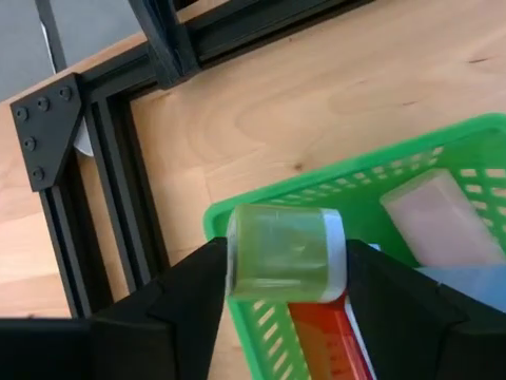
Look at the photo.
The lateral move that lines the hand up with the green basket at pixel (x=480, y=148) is 0.062 metres right.
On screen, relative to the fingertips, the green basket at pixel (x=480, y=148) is higher.
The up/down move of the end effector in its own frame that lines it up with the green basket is 0.032 metres up.
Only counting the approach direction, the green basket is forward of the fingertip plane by 0.009 metres.
